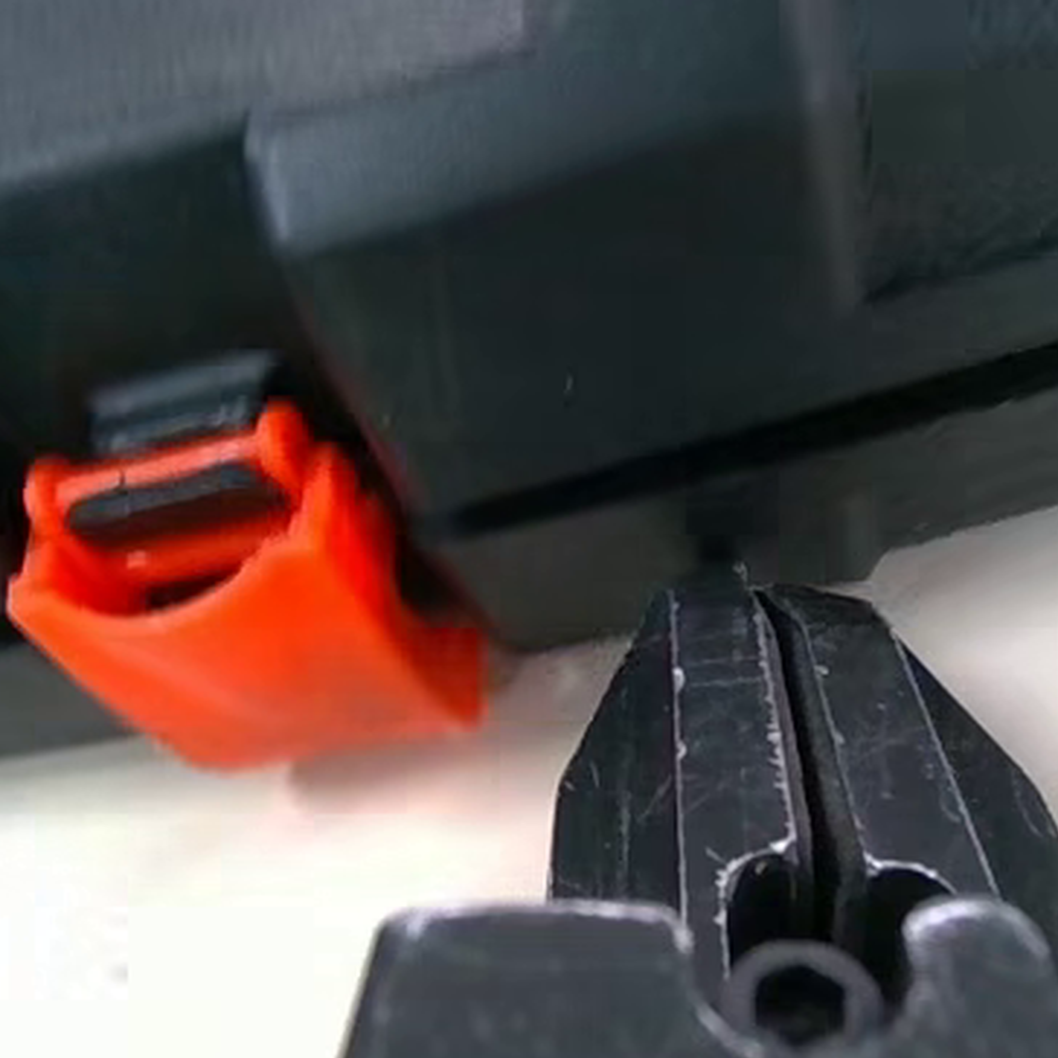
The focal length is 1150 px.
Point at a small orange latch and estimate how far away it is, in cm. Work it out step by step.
Pixel: (222, 608)
Endpoints: (42, 648), (403, 556)
Size in the image = √((403 − 42)² + (648 − 556)²) = 373 px
True size ≈ 2.7 cm
Distance from the camera = focal length × true size ÷ size in the image = 1150 × 2.7 ÷ 373 = 8.3 cm
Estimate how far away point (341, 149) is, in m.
0.068
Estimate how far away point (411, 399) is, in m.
0.078
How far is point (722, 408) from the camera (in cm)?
8.3
